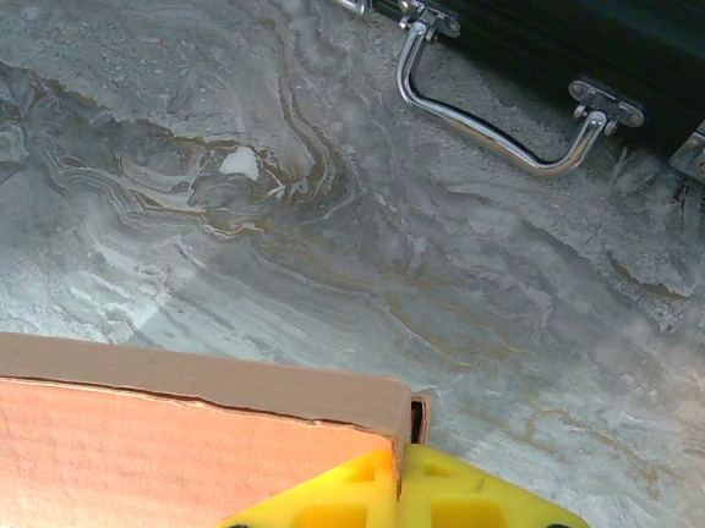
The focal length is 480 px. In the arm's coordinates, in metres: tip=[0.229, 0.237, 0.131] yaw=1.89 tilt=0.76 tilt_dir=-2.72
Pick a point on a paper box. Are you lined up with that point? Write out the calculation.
Paper box: at (184, 428)
Spot straight below the gripper: (425, 461)
Offset right in the image ≈ -0.045 m
Offset up in the image ≈ 0.010 m
Image right, in the arm's axes = (cos(yaw), sin(yaw)) = (cos(1.89), sin(1.89)) = (-0.314, 0.949)
Image up, in the arm's axes = (-sin(yaw), cos(yaw)) = (-0.949, -0.314)
Move = offset right × image right + offset up × image up = -0.045 × (-0.314, 0.949) + 0.010 × (-0.949, -0.314) = (0.005, -0.046) m
Target = tip + move = (0.229, 0.237) + (0.005, -0.046) = (0.234, 0.191) m
Length of the move = √(0.005² + (-0.046)²) = 0.046 m
Lined up (within 0.02 m)? 0.046 ≥ 0.02, so no
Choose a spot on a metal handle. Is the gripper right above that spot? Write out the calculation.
Metal handle: at (490, 128)
Spot straight below the gripper: (425, 461)
Offset right in the image ≈ 0.038 m
Offset up in the image ≈ 0.153 m
Image right, in the arm's axes = (cos(yaw), sin(yaw)) = (cos(1.89), sin(1.89)) = (-0.314, 0.949)
Image up, in the arm's axes = (-sin(yaw), cos(yaw)) = (-0.949, -0.314)
Move = offset right × image right + offset up × image up = 0.038 × (-0.314, 0.949) + 0.153 × (-0.949, -0.314) = (-0.157, -0.012) m
Target = tip + move = (0.229, 0.237) + (-0.157, -0.012) = (0.072, 0.225) m
Length of the move = √((-0.157)² + (-0.012)²) = 0.157 m
Lined up (within 0.02 m)? 0.157 ≥ 0.02, so no
